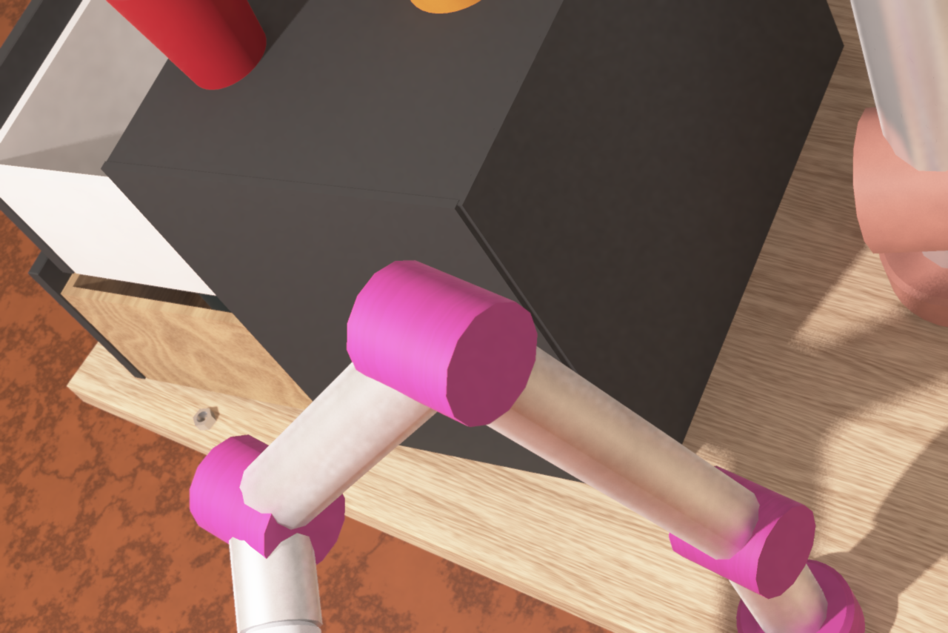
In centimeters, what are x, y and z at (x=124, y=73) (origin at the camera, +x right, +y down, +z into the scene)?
(-27.1, -18.9, 141.4)

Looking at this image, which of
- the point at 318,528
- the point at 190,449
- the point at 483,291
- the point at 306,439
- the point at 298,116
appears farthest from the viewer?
the point at 190,449

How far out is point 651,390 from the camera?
125.2cm

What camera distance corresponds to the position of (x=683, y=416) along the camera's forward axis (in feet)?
4.258

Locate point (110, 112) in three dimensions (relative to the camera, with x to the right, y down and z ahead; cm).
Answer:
(-28.1, -15.8, 140.7)

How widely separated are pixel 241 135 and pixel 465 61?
0.155 meters

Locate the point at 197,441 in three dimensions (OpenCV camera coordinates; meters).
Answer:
(-0.229, 0.103, 1.504)

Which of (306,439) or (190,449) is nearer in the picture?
(306,439)

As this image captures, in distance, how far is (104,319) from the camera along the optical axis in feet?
4.838

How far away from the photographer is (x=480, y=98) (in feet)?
3.534

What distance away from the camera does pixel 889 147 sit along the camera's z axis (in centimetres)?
119.4

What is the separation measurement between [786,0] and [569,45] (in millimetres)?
308

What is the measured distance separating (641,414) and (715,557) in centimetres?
21.0

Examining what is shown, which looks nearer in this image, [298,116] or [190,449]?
[298,116]

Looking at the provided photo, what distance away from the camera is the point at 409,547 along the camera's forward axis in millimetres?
2370

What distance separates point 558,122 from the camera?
1.108 meters

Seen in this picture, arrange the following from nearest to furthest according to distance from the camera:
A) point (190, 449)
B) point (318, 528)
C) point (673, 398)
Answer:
point (318, 528), point (673, 398), point (190, 449)

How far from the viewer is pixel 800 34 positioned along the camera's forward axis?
4.532 ft

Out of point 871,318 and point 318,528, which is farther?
point 871,318

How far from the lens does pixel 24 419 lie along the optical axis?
2814 mm

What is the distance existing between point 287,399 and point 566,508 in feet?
0.889

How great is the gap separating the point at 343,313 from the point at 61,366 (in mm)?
1713

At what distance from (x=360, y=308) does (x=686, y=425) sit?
1.758 feet
